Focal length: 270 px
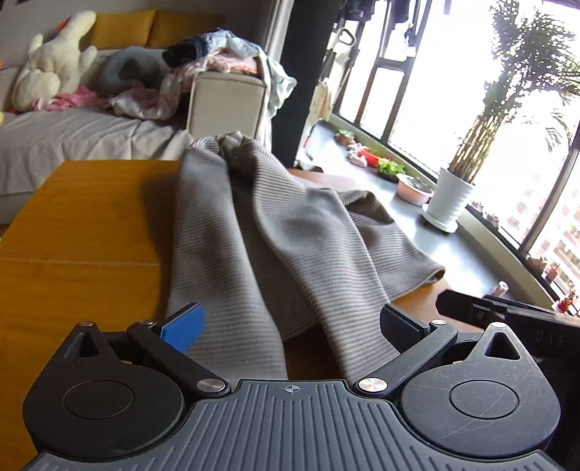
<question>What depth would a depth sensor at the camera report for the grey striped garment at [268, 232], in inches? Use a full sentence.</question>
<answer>From the lens, the grey striped garment at [268, 232] is about 11.3 in away.</answer>
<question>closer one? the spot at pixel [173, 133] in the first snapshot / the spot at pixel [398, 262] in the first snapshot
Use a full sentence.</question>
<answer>Between the spot at pixel [173, 133] in the first snapshot and the spot at pixel [398, 262] in the first snapshot, the one more in the foreground is the spot at pixel [398, 262] in the first snapshot.</answer>
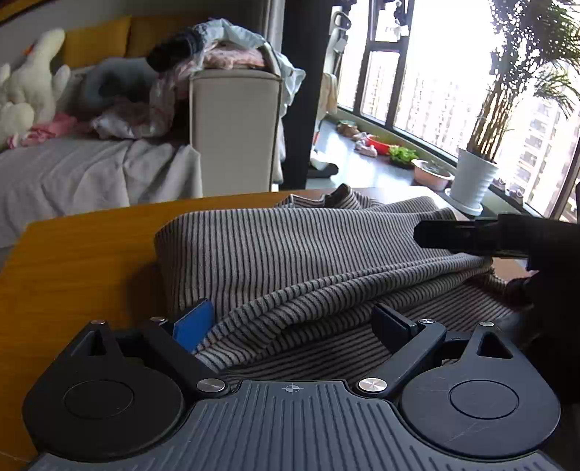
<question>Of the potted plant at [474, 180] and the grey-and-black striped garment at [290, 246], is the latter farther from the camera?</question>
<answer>Nope</answer>
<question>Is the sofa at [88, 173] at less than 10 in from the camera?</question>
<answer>Nope</answer>
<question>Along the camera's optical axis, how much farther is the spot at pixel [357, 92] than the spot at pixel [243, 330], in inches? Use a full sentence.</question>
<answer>Seen from the camera, the spot at pixel [357, 92] lies further off than the spot at pixel [243, 330] by about 118.8 in.</answer>
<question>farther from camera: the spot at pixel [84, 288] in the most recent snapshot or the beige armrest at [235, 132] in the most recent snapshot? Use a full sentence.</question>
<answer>Of the spot at pixel [84, 288] in the most recent snapshot and the beige armrest at [235, 132] in the most recent snapshot, the camera is farther from the beige armrest at [235, 132] in the most recent snapshot.</answer>
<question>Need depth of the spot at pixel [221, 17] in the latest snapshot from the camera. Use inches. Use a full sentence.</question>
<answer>The distance between the camera and the spot at pixel [221, 17] in the latest snapshot comes out to 41.0 in.</answer>
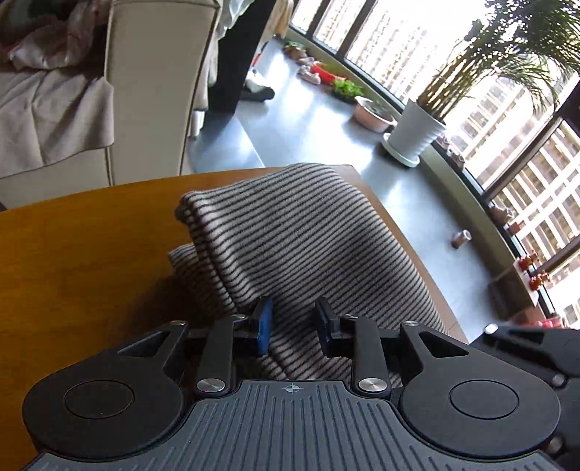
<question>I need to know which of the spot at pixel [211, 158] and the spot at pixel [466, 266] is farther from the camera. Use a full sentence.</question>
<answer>Given the spot at pixel [211, 158] and the spot at pixel [466, 266], the farther one from the lens is the spot at pixel [466, 266].</answer>
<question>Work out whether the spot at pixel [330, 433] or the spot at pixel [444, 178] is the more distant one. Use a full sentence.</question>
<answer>Measured from the camera, the farther of the spot at pixel [330, 433] and the spot at pixel [444, 178] is the spot at pixel [444, 178].</answer>
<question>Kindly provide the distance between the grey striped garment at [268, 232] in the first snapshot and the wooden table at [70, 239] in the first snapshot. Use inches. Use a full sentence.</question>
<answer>As the crow flies, the grey striped garment at [268, 232] in the first snapshot to the wooden table at [70, 239] in the first snapshot is 9.0 in.</answer>
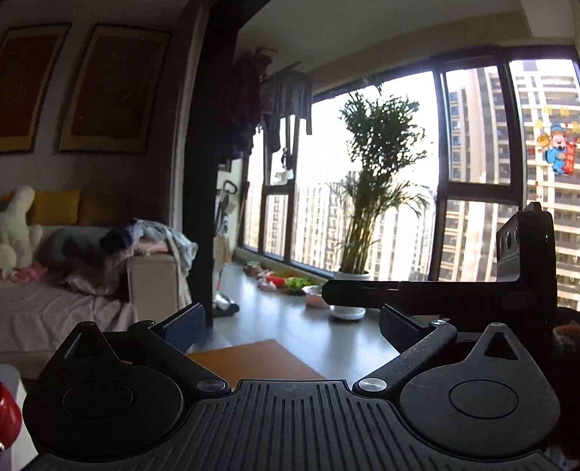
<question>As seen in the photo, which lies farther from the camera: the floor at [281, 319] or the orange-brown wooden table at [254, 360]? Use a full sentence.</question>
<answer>Of the floor at [281, 319] and the orange-brown wooden table at [254, 360], the more distant from the viewpoint is the floor.</answer>
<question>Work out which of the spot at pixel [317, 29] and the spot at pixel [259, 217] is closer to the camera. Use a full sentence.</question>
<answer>From the camera's viewpoint, the closer of the spot at pixel [317, 29] and the spot at pixel [259, 217] is the spot at pixel [317, 29].</answer>
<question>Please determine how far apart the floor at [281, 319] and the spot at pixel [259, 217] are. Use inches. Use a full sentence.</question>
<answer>The straight-line distance between the floor at [281, 319] and the spot at pixel [259, 217] is 89.2 in.</answer>
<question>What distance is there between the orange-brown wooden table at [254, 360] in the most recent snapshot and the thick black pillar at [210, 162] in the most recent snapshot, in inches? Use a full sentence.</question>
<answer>The real-world distance between the orange-brown wooden table at [254, 360] in the most recent snapshot and the thick black pillar at [210, 162] in the most recent snapshot is approximately 56.2 in.</answer>
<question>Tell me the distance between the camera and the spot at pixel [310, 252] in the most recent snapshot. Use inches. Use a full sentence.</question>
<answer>The spot at pixel [310, 252] in the most recent snapshot has a depth from the camera of 130.3 in.</answer>
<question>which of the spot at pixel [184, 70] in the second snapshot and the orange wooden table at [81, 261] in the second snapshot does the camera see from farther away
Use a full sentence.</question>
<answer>Checking the spot at pixel [184, 70] in the second snapshot against the orange wooden table at [81, 261] in the second snapshot, the farther from the camera turns out to be the spot at pixel [184, 70] in the second snapshot.</answer>
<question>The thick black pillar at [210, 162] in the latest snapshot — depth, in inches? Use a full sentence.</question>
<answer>The distance from the camera to the thick black pillar at [210, 162] in the latest snapshot is 68.2 in.</answer>
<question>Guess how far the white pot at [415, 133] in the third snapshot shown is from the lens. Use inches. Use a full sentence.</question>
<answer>From the lens, the white pot at [415, 133] in the third snapshot shown is about 60.3 in away.</answer>
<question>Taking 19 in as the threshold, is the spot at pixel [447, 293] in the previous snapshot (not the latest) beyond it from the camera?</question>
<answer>Yep</answer>
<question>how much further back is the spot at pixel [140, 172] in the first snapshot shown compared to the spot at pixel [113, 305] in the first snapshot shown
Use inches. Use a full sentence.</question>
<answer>How much farther the spot at pixel [140, 172] in the first snapshot shown is than the spot at pixel [113, 305] in the first snapshot shown from the camera: 7.5 in.</answer>
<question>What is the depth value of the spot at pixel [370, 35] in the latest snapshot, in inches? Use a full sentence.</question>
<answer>From where the picture was taken, the spot at pixel [370, 35] in the latest snapshot is about 73.5 in away.</answer>
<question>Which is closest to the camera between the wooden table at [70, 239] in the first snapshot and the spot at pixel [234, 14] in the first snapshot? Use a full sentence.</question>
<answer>Between the wooden table at [70, 239] in the first snapshot and the spot at pixel [234, 14] in the first snapshot, the one closer to the camera is the wooden table at [70, 239] in the first snapshot.</answer>
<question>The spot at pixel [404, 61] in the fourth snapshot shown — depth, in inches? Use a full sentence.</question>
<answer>The spot at pixel [404, 61] in the fourth snapshot shown is at a depth of 71.6 in.</answer>
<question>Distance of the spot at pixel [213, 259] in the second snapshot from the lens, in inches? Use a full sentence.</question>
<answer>Relative to the camera, the spot at pixel [213, 259] in the second snapshot sits at a depth of 5.8 in.</answer>
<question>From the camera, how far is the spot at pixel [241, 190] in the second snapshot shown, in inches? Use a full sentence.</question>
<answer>The z-distance from the camera to the spot at pixel [241, 190] in the second snapshot shown is 31.1 in.</answer>
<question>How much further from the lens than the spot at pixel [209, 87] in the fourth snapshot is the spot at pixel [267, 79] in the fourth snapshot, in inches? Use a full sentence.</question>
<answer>The spot at pixel [267, 79] in the fourth snapshot is more remote from the camera than the spot at pixel [209, 87] in the fourth snapshot by 41.9 in.</answer>
